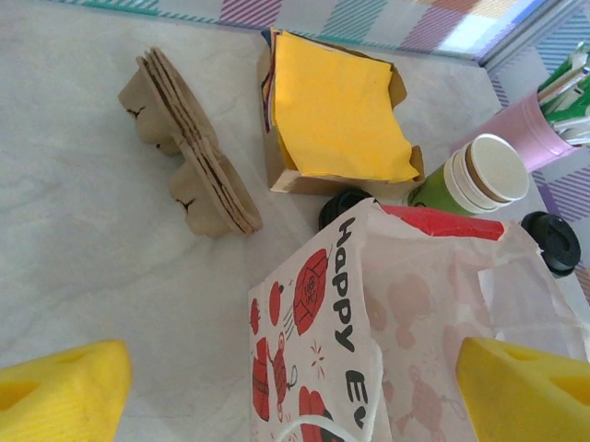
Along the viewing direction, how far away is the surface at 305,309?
Approximately 22.9 centimeters

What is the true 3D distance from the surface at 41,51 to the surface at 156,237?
Approximately 25.6 centimeters

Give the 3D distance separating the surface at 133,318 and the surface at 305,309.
Approximately 20.8 centimeters

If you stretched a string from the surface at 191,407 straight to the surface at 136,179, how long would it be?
Approximately 24.5 centimeters

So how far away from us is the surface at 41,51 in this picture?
Approximately 40.9 centimeters

